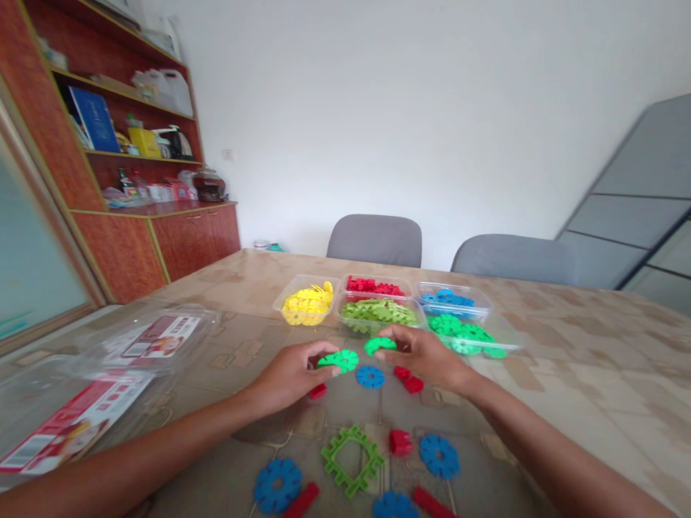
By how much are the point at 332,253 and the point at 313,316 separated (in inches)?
23.48

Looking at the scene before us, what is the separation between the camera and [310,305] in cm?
44.3

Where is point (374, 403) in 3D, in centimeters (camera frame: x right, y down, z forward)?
(3.8, 24.9, 29.7)

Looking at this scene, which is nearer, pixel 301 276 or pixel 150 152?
pixel 301 276

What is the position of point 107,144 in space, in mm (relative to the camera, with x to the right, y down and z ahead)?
(-1123, -721, 1067)

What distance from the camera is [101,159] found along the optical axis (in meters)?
1.23

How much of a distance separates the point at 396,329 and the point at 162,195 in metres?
1.86

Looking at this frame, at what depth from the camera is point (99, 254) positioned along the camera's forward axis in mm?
1274

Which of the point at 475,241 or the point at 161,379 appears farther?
the point at 475,241

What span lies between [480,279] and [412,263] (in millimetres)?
307

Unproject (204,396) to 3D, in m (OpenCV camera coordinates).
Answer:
(-0.178, 0.230, 0.292)

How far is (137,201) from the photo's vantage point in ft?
4.43

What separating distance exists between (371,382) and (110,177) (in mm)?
1883

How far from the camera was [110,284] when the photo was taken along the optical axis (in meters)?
1.37

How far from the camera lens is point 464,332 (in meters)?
0.41

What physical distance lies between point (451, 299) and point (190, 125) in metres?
2.03

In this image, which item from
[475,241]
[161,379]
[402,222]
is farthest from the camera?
[402,222]

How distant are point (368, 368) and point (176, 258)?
142.4 cm

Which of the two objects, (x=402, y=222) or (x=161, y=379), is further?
(x=402, y=222)

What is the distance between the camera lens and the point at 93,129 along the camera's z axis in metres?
0.97

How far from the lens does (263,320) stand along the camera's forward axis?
0.44 m

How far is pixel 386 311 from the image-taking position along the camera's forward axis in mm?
412

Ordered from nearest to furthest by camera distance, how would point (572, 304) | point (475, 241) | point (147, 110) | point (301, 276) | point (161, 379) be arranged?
point (161, 379)
point (301, 276)
point (572, 304)
point (475, 241)
point (147, 110)
